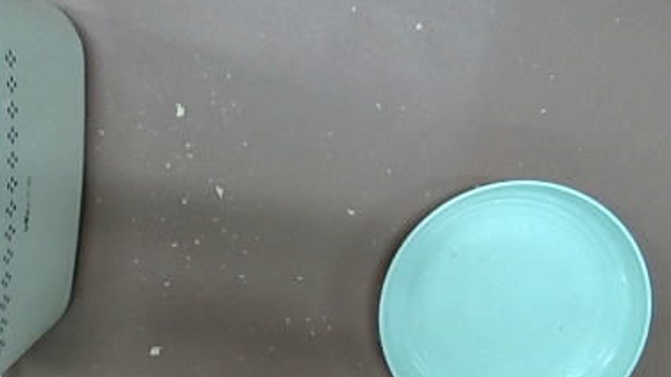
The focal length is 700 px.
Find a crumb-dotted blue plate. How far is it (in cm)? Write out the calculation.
Pixel: (516, 306)
Edge pixels: (380, 310), (650, 310)
Apparent span = 650 − 380 = 270 px
Physical span ≈ 19.9 cm
Distance = focal length × physical span ÷ apparent span = 700 × 19.9 ÷ 270 = 51.6 cm
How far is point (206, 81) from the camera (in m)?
0.502
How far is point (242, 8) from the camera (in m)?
0.493
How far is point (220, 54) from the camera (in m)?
0.499
